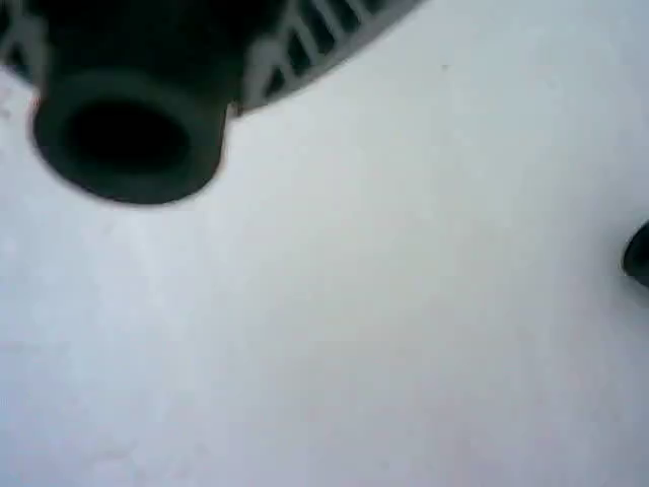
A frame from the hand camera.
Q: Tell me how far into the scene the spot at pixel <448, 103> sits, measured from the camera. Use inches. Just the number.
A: 8.7
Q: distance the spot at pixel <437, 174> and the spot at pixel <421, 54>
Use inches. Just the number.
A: 2.3
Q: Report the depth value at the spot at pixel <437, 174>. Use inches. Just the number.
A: 8.9
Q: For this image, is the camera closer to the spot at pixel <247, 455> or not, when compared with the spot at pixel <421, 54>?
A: no
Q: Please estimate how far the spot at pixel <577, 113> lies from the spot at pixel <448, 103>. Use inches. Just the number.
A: 2.3
